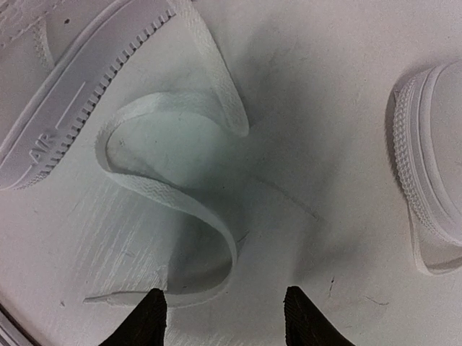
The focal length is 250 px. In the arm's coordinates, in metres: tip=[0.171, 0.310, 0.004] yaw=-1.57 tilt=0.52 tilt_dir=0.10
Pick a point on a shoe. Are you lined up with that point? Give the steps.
Shoe: at (427, 126)
Where the gripper would land: (232, 288)
Offset right in the picture ≈ 0.076 m
Offset up in the picture ≈ 0.067 m
Picture right, in the arm's axes = (cos(yaw), sin(yaw)) = (cos(-1.57), sin(-1.57)) = (0.001, -1.000)
Picture up, in the arm's axes = (-sin(yaw), cos(yaw)) = (1.000, 0.001)
Move = offset right × picture right + offset up × picture up = 0.076 × (0.001, -1.000) + 0.067 × (1.000, 0.001) = (0.067, -0.076) m
Target = tip + move = (0.171, 0.310) + (0.067, -0.076) = (0.238, 0.234) m
Distance to move = √(0.067² + (-0.076)²) = 0.101 m
Lined up (within 0.02 m)? 0.101 ≥ 0.02, so no
